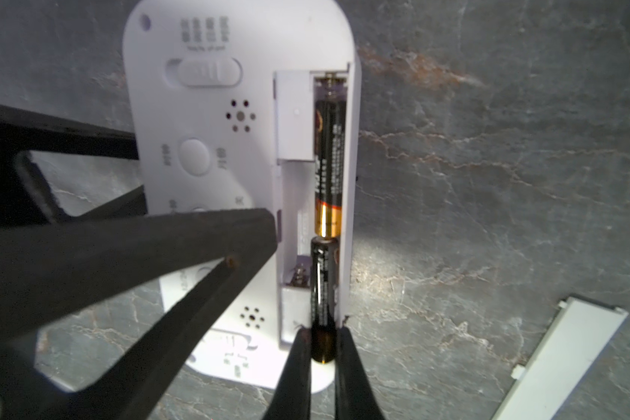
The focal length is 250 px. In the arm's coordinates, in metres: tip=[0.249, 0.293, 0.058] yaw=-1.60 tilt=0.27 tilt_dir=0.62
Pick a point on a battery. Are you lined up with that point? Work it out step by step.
Battery: at (323, 247)
Going straight down, the gripper lands at: (335, 277)
Error right in the picture ~ 0.001 m
Error up in the picture ~ 0.039 m
Picture right, in the arm's axes = (cos(yaw), sin(yaw)) = (cos(-1.60), sin(-1.60)) = (-0.029, -1.000)
Picture up, in the arm's axes = (-sin(yaw), cos(yaw)) = (1.000, -0.029)
Move = error right * picture right + error up * picture up = 0.001 * (-0.029, -1.000) + 0.039 * (1.000, -0.029) = (0.039, -0.002) m
Goal = tip + move = (0.249, 0.293) + (0.039, -0.002) = (0.288, 0.291) m
Length of the move = sqrt(0.039**2 + (-0.002)**2) = 0.039 m
Lined up (within 0.02 m)? 0.039 >= 0.02, so no
